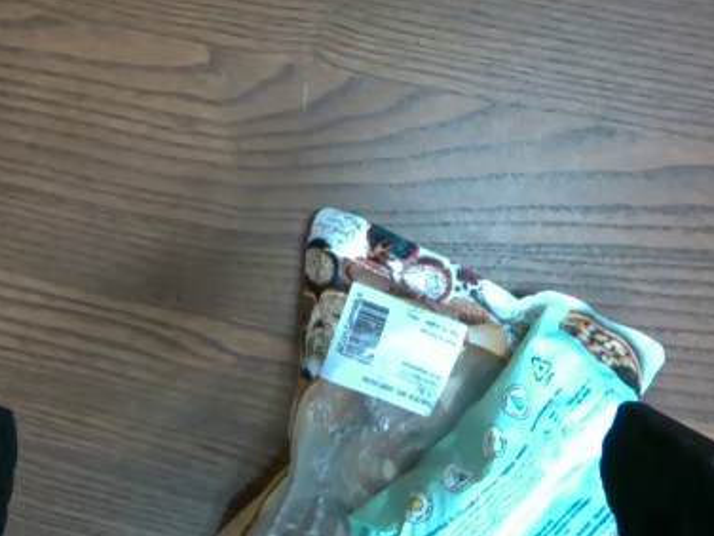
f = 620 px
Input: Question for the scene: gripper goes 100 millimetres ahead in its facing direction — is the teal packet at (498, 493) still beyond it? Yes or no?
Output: no
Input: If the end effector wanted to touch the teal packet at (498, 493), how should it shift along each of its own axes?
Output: The gripper should go 0.072 metres to the right, 0.116 metres down and 0.084 metres forward.
